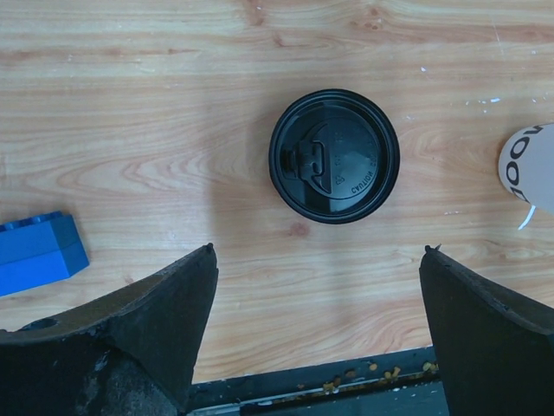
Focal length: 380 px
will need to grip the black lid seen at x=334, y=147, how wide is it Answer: About 9.4 cm
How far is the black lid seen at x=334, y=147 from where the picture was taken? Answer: About 27.0 cm
